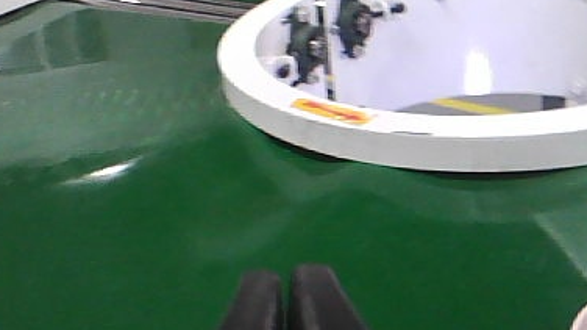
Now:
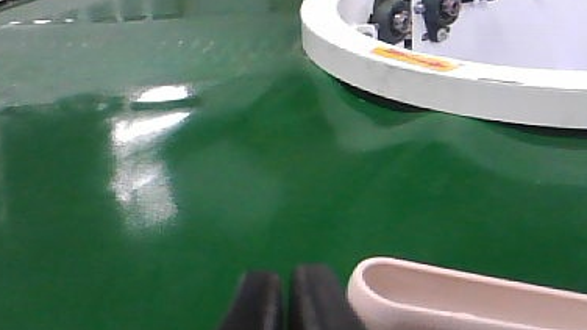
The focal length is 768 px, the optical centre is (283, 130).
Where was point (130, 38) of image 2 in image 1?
[52, 91]
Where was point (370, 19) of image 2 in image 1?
[288, 49]
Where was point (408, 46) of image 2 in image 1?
[326, 70]
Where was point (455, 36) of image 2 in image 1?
[370, 51]
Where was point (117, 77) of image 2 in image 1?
[44, 143]
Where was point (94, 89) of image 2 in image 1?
[22, 160]
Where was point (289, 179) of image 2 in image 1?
[225, 252]
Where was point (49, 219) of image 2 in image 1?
out of view
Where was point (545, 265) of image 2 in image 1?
[465, 328]
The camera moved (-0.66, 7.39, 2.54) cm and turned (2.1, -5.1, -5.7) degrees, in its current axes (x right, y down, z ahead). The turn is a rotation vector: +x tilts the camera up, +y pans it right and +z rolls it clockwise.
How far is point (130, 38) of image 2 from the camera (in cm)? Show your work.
Match in image 1: (52, 91)
Lens distortion: small
Without the rotation = (52, 91) rotated by (-2.1, 5.1, 5.7) degrees = (128, 101)
Shift in y = 101 - 38 = 63 px
Pixels from centre = 101 - 130 = -29 px
Depth = (focal length * move down - pixels from centre * move ahead) / shift = (768 * 7.39 - (-29) * 2.54) / 63 = (5675.52 - (-73.66)) / 63 = 5749.18 / 63 = 91.3 cm
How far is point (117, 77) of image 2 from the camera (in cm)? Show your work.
Match in image 1: (44, 143)
Lens distortion: small
Without the rotation = (44, 143) rotated by (-2.1, 5.1, 5.7) degrees = (115, 151)
Shift in y = 151 - 77 = 74 px
Pixels from centre = 151 - 130 = 21 px
Depth = (focal length * move down - pixels from centre * move ahead) / shift = (768 * 7.39 - 21 * 2.54) / 74 = (5675.52 - 53.34) / 74 = 5622.18 / 74 = 76.0 cm
